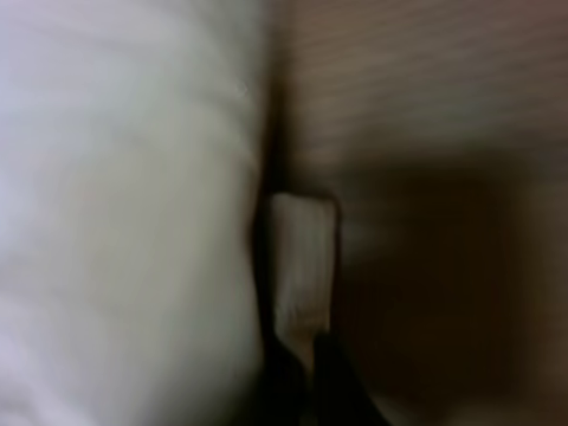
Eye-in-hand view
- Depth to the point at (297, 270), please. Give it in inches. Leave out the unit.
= 3.8
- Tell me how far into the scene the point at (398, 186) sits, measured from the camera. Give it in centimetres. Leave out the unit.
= 9.0
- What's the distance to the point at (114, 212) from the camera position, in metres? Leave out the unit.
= 0.109
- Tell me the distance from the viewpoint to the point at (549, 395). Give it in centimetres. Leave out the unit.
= 8.1
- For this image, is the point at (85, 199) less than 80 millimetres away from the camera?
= No.
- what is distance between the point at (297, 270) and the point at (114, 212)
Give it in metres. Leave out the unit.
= 0.054
